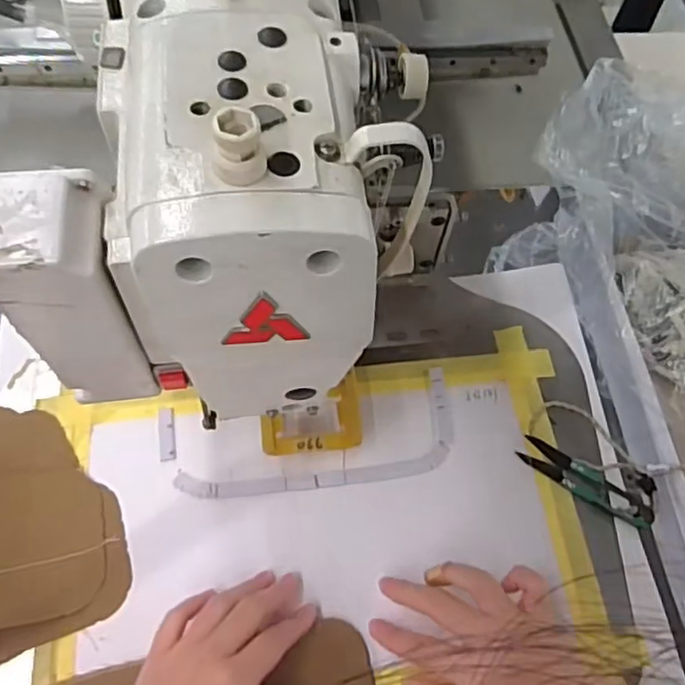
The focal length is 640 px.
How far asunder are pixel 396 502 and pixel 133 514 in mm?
180

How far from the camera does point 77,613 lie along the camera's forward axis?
0.408m

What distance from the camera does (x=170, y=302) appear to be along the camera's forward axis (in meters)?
0.267

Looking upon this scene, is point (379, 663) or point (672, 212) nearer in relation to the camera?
point (379, 663)

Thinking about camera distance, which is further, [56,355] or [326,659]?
[326,659]

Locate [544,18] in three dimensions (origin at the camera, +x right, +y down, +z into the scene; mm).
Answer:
(230, -366, 733)

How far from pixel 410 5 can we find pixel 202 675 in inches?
23.11

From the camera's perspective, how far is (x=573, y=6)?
2.492 ft

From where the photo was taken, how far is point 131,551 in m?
0.428

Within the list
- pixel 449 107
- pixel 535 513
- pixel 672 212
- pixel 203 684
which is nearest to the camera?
pixel 203 684

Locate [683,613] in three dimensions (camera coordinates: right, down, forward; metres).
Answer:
(0.252, 0.200, 0.454)

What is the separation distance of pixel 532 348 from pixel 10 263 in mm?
399

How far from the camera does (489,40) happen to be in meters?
0.614

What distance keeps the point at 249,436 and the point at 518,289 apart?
0.254 metres

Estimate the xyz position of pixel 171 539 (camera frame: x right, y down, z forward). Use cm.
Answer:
(-11.4, 13.3, 43.3)

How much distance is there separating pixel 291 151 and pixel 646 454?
0.394m

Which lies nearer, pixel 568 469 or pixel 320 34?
pixel 320 34

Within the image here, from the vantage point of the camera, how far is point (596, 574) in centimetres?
43.9

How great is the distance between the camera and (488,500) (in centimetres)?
45.6

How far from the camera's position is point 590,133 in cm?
47.9

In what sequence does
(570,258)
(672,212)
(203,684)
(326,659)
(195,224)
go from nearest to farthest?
(195,224)
(203,684)
(326,659)
(672,212)
(570,258)

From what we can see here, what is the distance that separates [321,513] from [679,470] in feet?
0.848

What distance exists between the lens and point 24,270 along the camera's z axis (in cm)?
24.4
